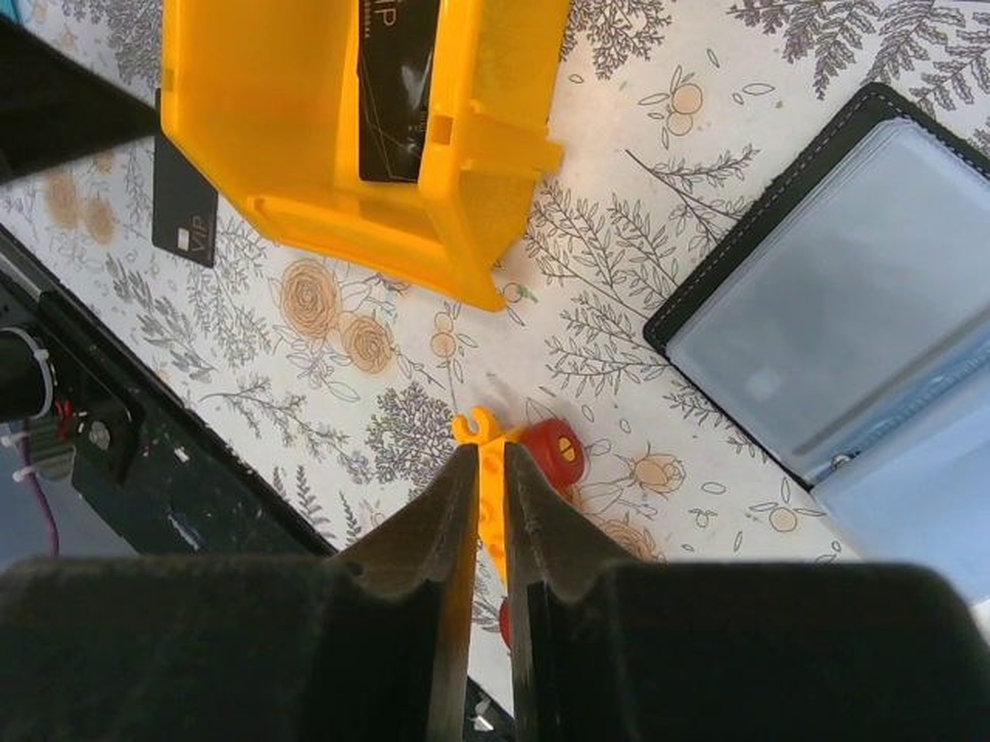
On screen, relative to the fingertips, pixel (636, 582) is lower.
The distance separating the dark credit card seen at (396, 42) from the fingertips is 182 millimeters.
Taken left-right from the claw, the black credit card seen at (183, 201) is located 170 millimeters left.
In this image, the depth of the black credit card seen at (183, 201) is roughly 329 millimeters.
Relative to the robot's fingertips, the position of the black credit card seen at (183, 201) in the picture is higher.
